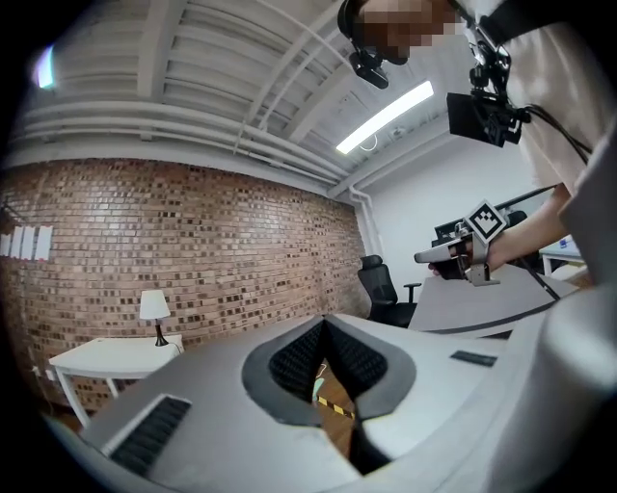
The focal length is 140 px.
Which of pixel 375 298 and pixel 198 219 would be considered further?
pixel 375 298

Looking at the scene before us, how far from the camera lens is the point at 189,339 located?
2.688ft

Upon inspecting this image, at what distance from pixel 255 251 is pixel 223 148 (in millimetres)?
1314

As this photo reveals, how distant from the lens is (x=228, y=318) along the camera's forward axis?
107.5 cm

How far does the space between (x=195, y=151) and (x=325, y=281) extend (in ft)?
7.247

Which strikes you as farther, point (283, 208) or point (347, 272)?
point (347, 272)

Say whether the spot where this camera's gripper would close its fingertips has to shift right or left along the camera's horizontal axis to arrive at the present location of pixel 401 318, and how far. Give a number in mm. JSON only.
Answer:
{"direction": "right", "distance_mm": 850}

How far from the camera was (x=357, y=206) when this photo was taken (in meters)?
2.831

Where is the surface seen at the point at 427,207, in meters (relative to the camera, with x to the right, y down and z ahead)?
(1.745, -0.576, 1.849)

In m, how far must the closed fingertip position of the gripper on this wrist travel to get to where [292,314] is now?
1.549

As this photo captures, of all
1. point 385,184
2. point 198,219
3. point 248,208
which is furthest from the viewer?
point 385,184

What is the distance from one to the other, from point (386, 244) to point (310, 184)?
1614 mm

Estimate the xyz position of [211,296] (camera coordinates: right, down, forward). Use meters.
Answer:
(-0.853, 0.430, 1.043)

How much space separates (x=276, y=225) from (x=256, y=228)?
0.791 ft

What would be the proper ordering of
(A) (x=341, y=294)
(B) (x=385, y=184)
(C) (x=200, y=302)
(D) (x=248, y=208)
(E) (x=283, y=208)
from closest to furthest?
1. (C) (x=200, y=302)
2. (D) (x=248, y=208)
3. (E) (x=283, y=208)
4. (A) (x=341, y=294)
5. (B) (x=385, y=184)

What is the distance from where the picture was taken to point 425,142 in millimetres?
1339

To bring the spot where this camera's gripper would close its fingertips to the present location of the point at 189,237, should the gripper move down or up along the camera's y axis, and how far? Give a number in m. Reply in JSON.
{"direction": "up", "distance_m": 0.121}

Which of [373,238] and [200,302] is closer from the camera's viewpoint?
[200,302]

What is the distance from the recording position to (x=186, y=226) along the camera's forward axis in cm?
103.0

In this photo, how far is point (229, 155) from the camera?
4.671 ft

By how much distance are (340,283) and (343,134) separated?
216.1cm

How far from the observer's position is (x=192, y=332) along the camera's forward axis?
0.853m

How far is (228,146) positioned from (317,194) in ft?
4.698

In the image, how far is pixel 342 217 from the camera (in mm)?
2536

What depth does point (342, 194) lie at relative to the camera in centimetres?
246.7

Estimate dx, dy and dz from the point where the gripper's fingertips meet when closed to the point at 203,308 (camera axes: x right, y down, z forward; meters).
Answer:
(-0.903, 0.469, 0.864)

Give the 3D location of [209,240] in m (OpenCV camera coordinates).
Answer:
(-0.926, -0.044, 1.145)
